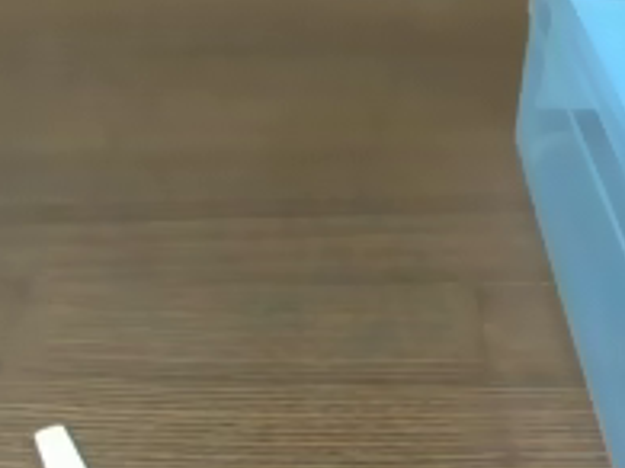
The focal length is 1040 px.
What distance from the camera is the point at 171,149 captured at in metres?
0.456

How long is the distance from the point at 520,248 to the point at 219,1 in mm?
254

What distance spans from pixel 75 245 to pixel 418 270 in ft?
0.430

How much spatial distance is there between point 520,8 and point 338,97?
0.152m

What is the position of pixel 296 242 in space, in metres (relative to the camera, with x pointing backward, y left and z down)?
(-0.407, 0.007, 0.002)

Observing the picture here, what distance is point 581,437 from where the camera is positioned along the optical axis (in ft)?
1.099

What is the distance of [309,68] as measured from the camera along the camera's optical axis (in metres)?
0.520

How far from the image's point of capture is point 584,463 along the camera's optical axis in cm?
32.7

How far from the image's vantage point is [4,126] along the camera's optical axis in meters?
0.464

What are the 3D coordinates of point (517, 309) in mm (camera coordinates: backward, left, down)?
(-381, -73, 26)

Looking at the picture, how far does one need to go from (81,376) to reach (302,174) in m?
0.144

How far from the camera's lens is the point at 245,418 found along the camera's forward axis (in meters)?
0.332

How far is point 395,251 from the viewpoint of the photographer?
405 millimetres

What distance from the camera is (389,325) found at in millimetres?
371

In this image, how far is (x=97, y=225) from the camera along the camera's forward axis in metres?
0.408

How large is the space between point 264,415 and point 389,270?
0.087 metres

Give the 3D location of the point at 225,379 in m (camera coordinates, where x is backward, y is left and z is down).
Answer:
(-0.344, 0.029, 0.047)

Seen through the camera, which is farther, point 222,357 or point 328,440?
point 222,357

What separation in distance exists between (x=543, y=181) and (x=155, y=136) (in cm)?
16.9
